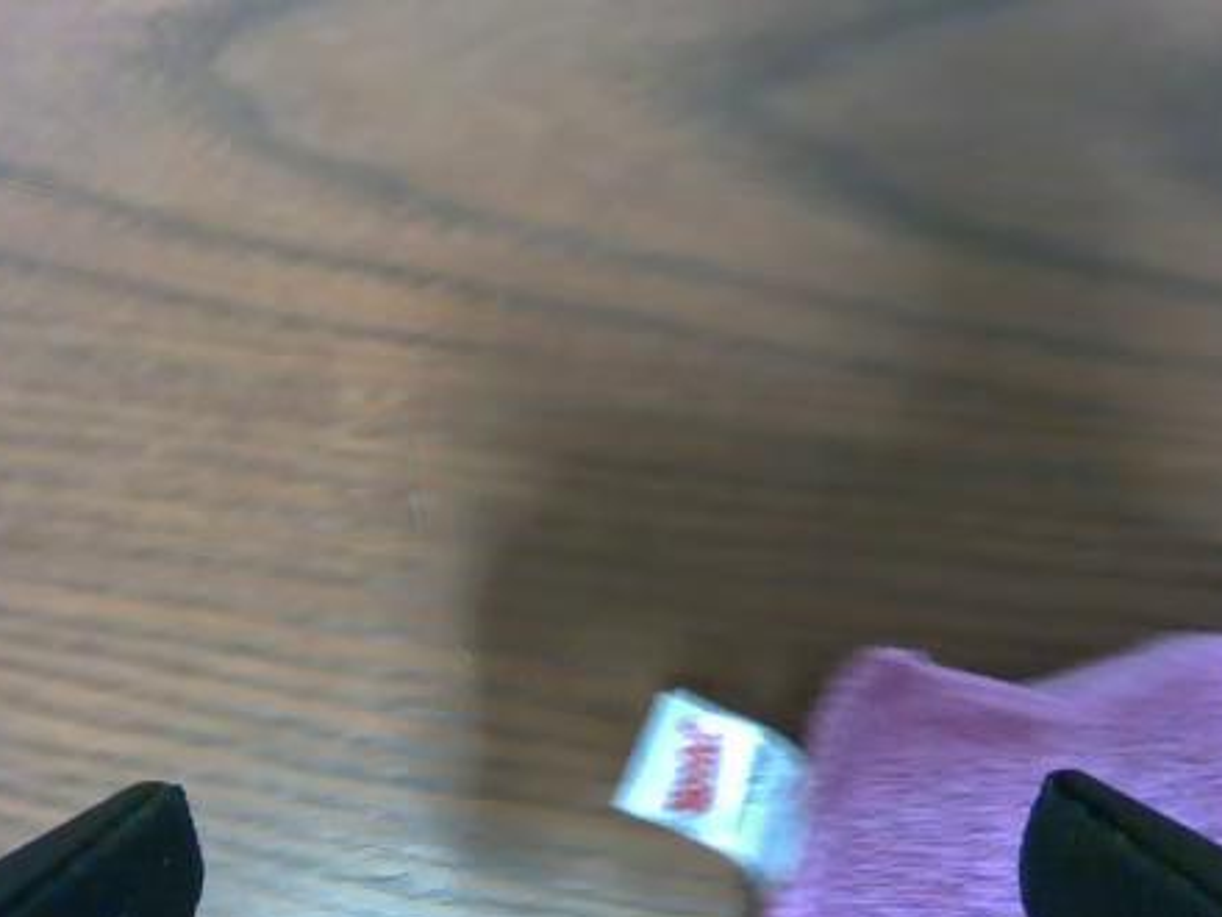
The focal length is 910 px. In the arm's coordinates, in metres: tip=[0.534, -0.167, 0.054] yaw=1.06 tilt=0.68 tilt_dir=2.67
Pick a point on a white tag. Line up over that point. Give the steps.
White tag: pixel (712, 776)
Where the gripper would land: (598, 780)
Error right in the picture ≈ 0.019 m
Error up in the picture ≈ 0.000 m
Picture right, in the arm's axes = (cos(yaw), sin(yaw)) = (cos(1.06), sin(1.06)) = (0.489, 0.872)
Picture up, in the arm's axes = (-sin(yaw), cos(yaw)) = (-0.872, 0.489)
Move = error right × picture right + error up × picture up = 0.019 × (0.489, 0.872) + 0.000 × (-0.872, 0.489) = (0.009, 0.017) m
Target = tip + move = (0.534, -0.167) + (0.009, 0.017) = (0.543, -0.150) m
Distance to move = √(0.009² + 0.017²) = 0.019 m
Lined up before the move (within 0.02 m)? 0.019 < 0.02, so yes
